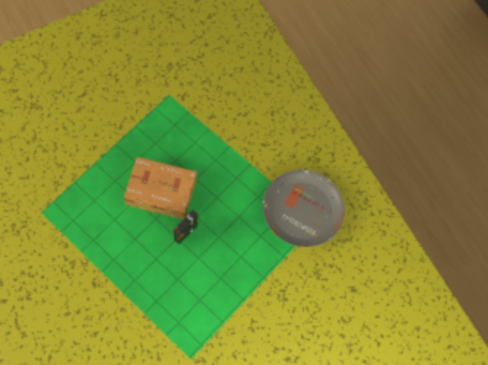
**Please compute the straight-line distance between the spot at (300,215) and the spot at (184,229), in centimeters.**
22.2

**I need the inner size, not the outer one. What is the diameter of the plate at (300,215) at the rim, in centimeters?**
14.6

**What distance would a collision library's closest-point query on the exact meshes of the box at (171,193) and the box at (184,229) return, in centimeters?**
1.3

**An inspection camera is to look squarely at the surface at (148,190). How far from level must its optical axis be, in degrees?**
90

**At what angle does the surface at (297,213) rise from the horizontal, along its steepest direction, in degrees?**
0

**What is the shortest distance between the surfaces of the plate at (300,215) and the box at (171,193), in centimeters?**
13.0

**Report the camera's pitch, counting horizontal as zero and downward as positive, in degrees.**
68

